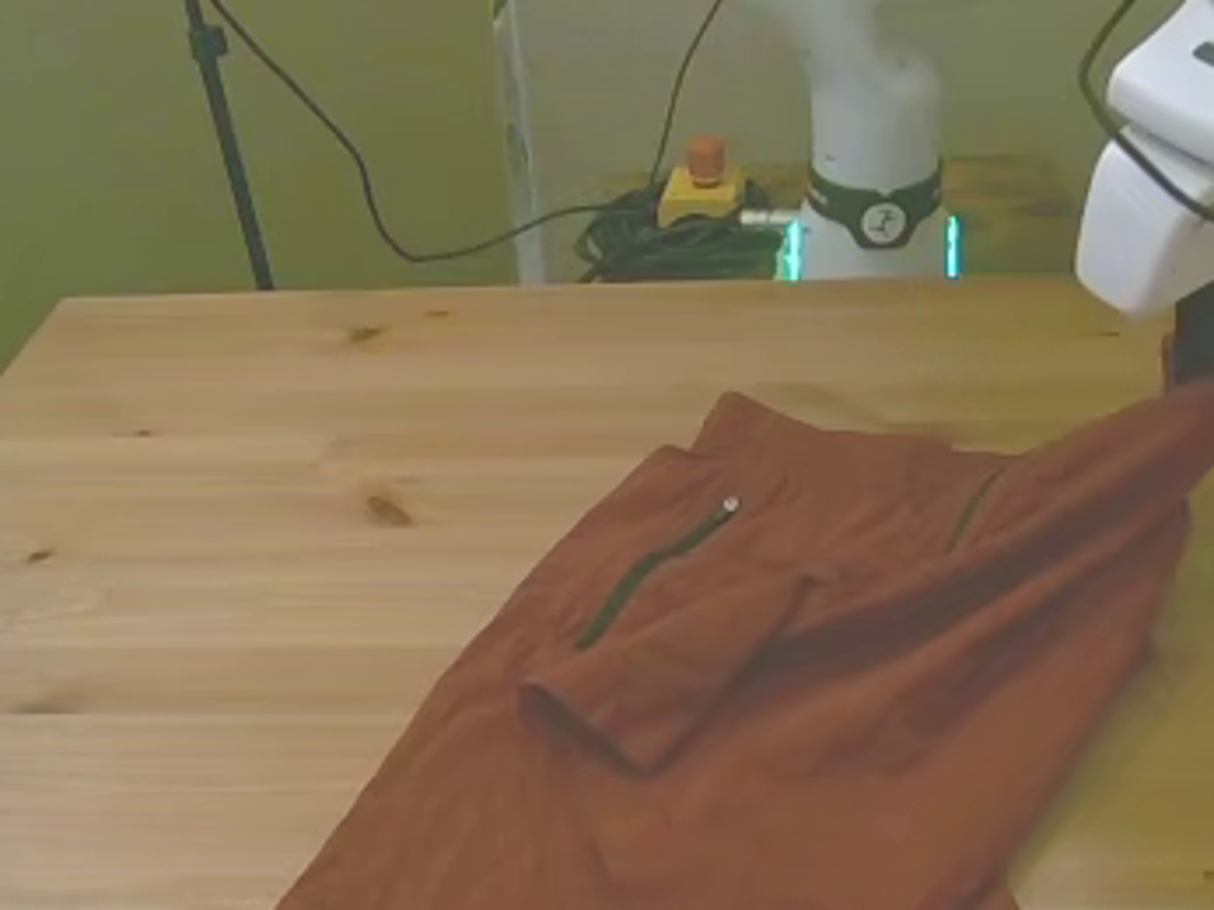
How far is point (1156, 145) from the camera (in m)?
0.557
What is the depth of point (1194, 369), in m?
0.687
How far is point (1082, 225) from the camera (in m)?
0.587
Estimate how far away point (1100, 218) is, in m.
0.577
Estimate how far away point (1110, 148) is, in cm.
56.8
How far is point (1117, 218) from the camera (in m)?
0.570
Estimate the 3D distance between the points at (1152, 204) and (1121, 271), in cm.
3.4
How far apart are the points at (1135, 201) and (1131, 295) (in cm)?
4.1
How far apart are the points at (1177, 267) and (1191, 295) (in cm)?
8.4
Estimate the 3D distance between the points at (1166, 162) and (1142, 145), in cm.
1.4
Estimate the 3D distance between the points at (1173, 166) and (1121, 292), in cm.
5.9
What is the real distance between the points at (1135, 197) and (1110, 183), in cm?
1.3
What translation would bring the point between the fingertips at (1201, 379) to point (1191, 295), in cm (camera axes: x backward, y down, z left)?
4.1, -4.0, 2.1
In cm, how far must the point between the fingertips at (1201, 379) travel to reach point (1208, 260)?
12.3
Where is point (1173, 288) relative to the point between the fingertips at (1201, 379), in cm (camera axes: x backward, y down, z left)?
11.0, -3.8, 5.4
